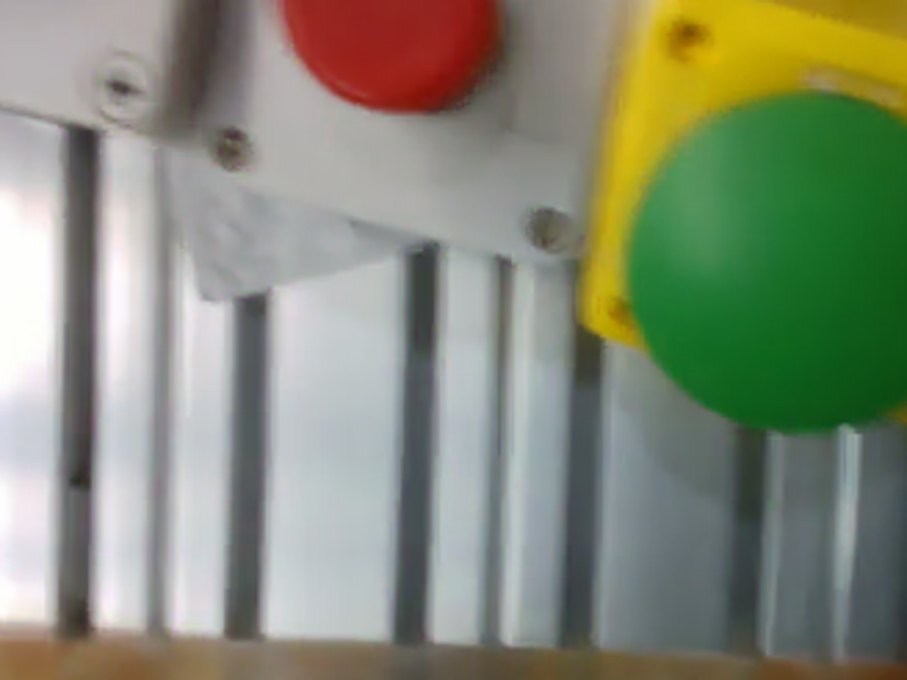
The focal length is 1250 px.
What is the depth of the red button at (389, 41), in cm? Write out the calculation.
Actual span: about 3.2 cm
Endpoints: (291, 41), (496, 41)
Span in the image = 496 - 291 = 205 px
Depth = focal length * actual span / span in the image = 1250 * 3.2 / 205 = 19.5 cm
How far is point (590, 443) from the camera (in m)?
0.300
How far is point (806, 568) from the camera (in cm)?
30.1
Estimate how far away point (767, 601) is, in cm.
30.1
